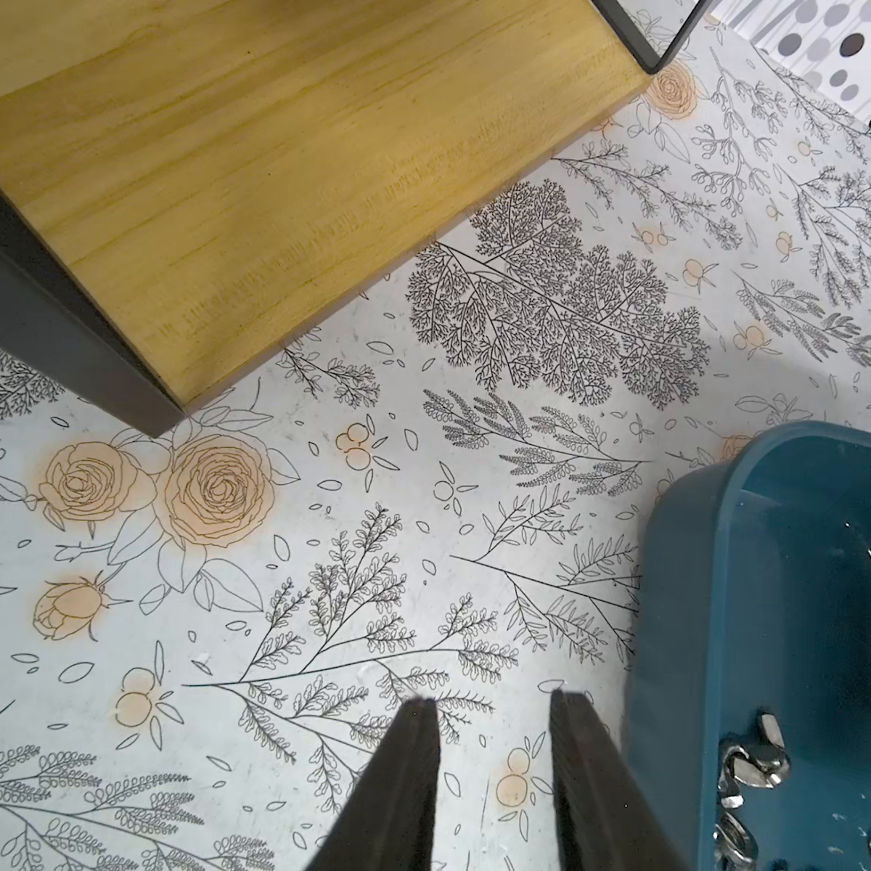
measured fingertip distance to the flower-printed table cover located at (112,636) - 14 cm.
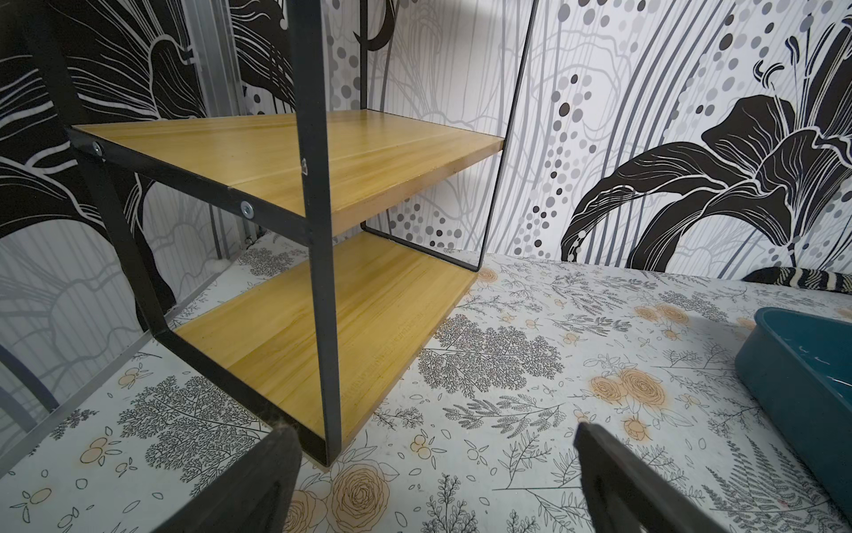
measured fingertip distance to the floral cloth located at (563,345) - 28 cm.
